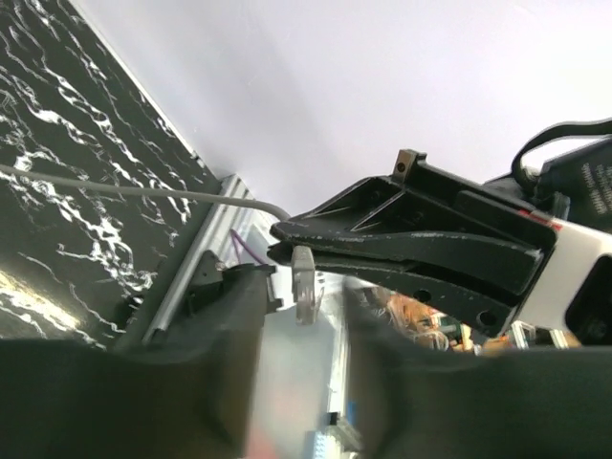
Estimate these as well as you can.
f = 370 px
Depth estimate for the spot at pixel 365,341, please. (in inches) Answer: Somewhere near 3.6 in.
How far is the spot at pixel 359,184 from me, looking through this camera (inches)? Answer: Roughly 8.5 in from the viewpoint.
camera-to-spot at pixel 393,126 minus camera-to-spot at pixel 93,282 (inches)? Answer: 9.2 in, approximately.
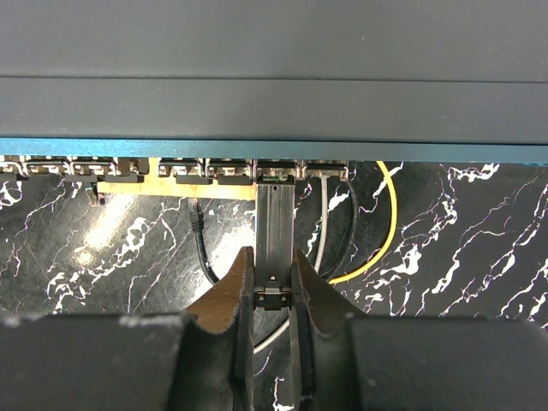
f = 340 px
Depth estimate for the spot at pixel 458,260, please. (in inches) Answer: Somewhere near 16.9 in.
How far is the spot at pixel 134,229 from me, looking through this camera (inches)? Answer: Roughly 16.4 in from the viewpoint.
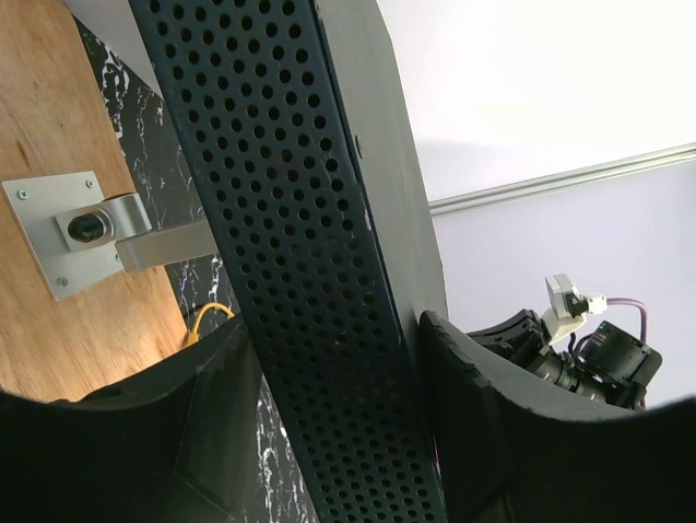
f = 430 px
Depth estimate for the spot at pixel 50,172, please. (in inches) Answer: Somewhere near 14.6 in.
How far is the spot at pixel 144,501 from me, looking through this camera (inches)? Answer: Roughly 2.5 in from the viewpoint.
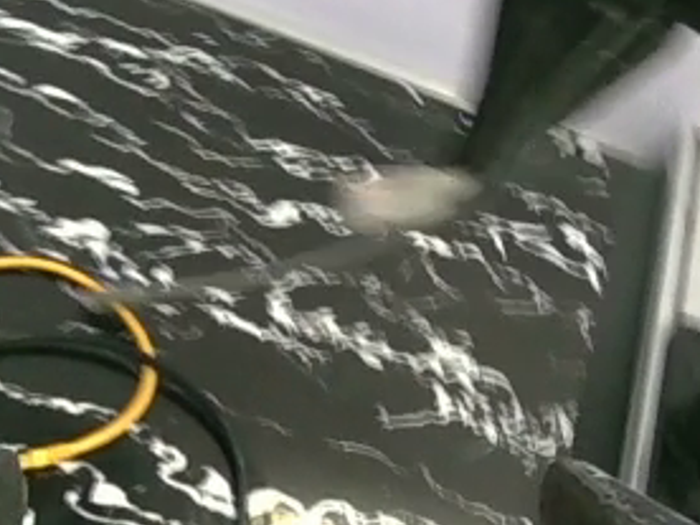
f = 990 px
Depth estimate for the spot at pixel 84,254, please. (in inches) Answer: Somewhere near 25.2 in.
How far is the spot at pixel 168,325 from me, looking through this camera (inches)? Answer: Roughly 24.5 in from the viewpoint.
